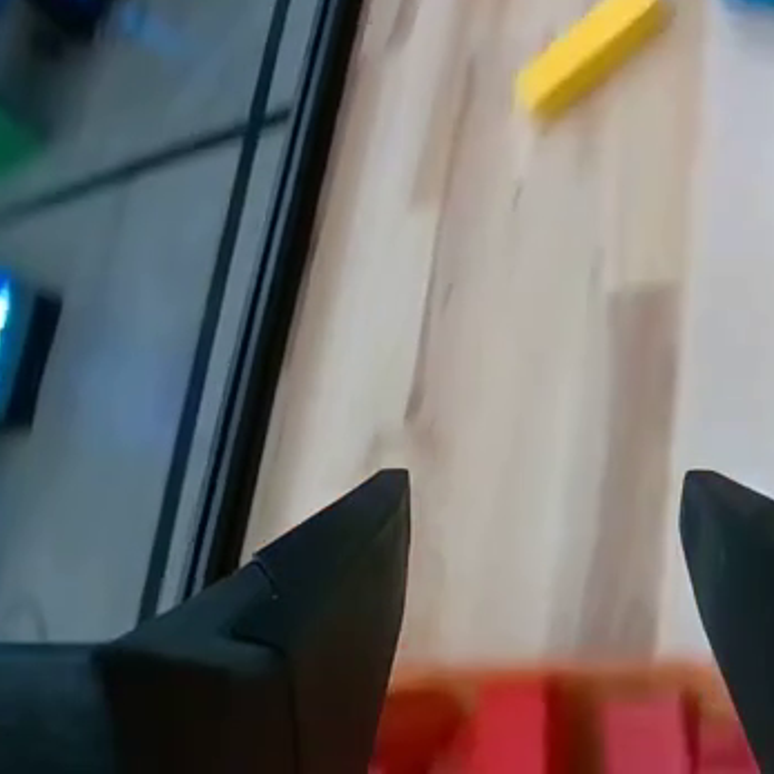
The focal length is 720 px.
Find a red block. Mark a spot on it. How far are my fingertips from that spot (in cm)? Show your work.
Where the fingertips would meet: at (552, 505), depth: about 11.0 cm
Red block: at (645, 721), depth: about 22.8 cm
Forward = object depth - fingertip depth = 22.8 - 11.0 = 11.8 cm
Right of the fingertips: about 4.1 cm
Down from the fingertips: about 8.9 cm
Straight-line distance = sqrt(forward^2 + right^2 + down^2) = sqrt(11.8^2 + 4.1^2 + 8.9^2) = 15.3 cm
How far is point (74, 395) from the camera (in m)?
2.27
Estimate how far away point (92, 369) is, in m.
2.25
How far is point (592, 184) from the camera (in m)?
0.33
